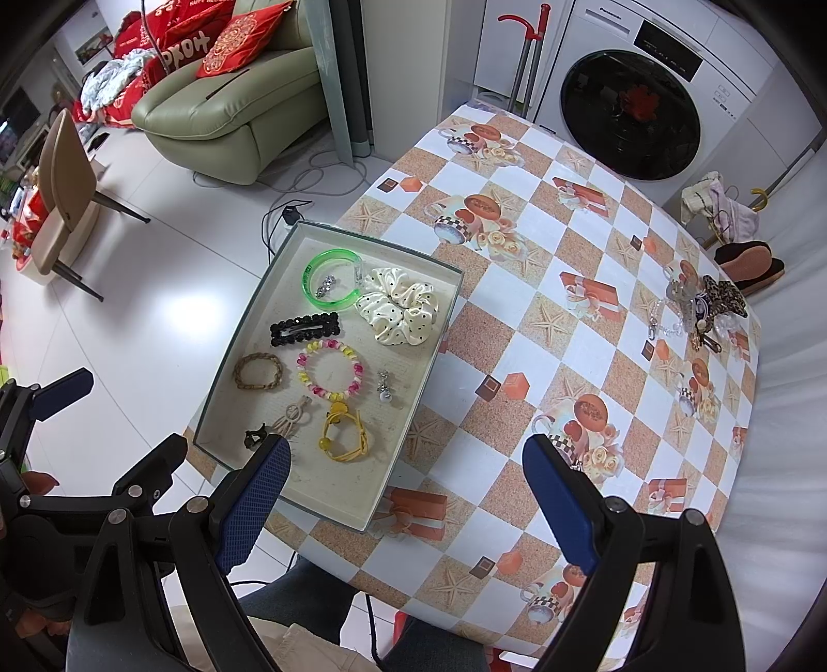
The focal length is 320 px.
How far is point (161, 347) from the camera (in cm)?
93.3
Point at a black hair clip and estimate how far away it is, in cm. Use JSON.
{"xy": [308, 327], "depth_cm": 34.2}
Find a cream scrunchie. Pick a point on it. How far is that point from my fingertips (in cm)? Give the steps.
Where the fingertips would meet: pixel (407, 440), depth ≈ 12.9 cm
Cream scrunchie: pixel (400, 309), depth ≈ 33.2 cm
Forward = object depth - fingertip depth = 33.2 - 12.9 = 20.3 cm
Right of the fingertips ≈ -0.6 cm
Down from the fingertips ≈ -8.2 cm
Distance = √(forward² + right² + down²) = √(20.3² + (-0.6)² + (-8.2)²) = 21.9 cm
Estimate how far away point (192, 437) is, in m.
0.317
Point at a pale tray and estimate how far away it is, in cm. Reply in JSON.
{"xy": [342, 493], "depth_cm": 30.6}
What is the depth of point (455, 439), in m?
0.324
